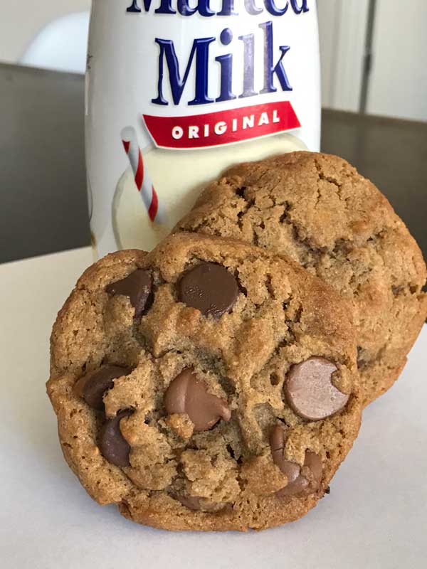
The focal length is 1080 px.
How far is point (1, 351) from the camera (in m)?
0.324
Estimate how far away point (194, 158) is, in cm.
30.1
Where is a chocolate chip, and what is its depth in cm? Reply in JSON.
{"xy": [293, 469], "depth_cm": 25.0}
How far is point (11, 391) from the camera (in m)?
0.302
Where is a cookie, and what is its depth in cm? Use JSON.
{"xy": [203, 385], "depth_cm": 25.2}
